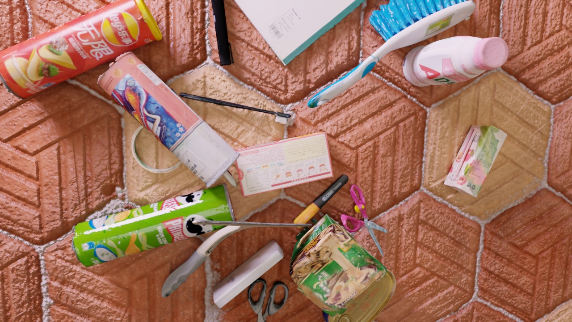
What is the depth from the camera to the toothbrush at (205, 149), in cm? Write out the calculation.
Edges: (183, 135), (236, 184)
True size parallel to the image plane: about 11.5 cm
Size in the image = sqrt((236 - 183)^2 + (184 - 135)^2) = 72 px
Focal length: about 410 px
Distance from the camera = focal length * true size / size in the image = 410 * 11.5 / 72 = 65.5 cm
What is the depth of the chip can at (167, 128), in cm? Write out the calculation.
Edges: (110, 65), (236, 183)
True size parallel to the image plane: about 25.3 cm
Size in the image = sqrt((236 - 110)^2 + (183 - 65)^2) = 173 px
Distance from the camera = focal length * true size / size in the image = 410 * 25.3 / 173 = 60.0 cm
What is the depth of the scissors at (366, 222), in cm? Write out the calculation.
Edges: (353, 184), (382, 256)
True size parallel to the image plane: about 13.1 cm
Size in the image = sqrt((382 - 353)^2 + (256 - 184)^2) = 78 px
Distance from the camera = focal length * true size / size in the image = 410 * 13.1 / 78 = 68.9 cm
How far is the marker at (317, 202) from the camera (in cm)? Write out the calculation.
Edges: (298, 223), (347, 176)
True size parallel to the image plane: about 11.7 cm
Size in the image = sqrt((347 - 298)^2 + (223 - 176)^2) = 68 px
Distance from the camera = focal length * true size / size in the image = 410 * 11.7 / 68 = 70.5 cm
